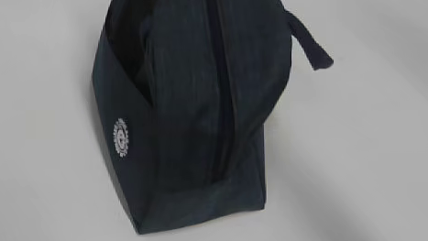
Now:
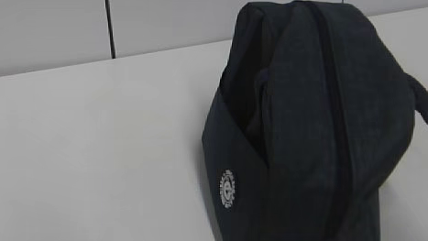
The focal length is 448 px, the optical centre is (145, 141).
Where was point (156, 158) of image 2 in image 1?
[45, 103]
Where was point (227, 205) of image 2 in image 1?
[122, 154]
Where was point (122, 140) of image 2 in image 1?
[6, 87]
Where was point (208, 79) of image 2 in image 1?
[94, 6]
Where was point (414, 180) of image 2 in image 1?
[296, 98]
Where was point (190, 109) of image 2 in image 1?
[77, 43]
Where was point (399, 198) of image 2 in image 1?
[282, 118]
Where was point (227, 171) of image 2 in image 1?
[120, 120]
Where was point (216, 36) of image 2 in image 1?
out of view
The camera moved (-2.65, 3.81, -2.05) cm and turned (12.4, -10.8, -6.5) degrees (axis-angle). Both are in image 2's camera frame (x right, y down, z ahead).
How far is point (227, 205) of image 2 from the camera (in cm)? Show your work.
Same point in image 1: (122, 154)
Lens distortion: small
Without the rotation = (122, 154) rotated by (-12.4, 10.8, 6.5) degrees = (201, 256)
Shift in y = 256 - 205 = 51 px
Pixels from centre = 256 - 141 = 115 px
Depth = (focal length * move down - pixels from centre * move ahead) / shift = (448 * 3.81 - 115 * (-2.05)) / 51 = (1706.88 - (-235.75)) / 51 = 1942.63 / 51 = 38.1 cm
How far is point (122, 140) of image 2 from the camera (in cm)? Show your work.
Same point in image 1: (6, 87)
Lens distortion: small
Without the rotation = (6, 87) rotated by (-12.4, 10.8, 6.5) degrees = (96, 175)
Shift in y = 175 - 140 = 35 px
Pixels from centre = 175 - 141 = 34 px
Depth = (focal length * move down - pixels from centre * move ahead) / shift = (448 * 3.81 - 34 * (-2.05)) / 35 = (1706.88 - (-69.7)) / 35 = 1776.58 / 35 = 50.8 cm
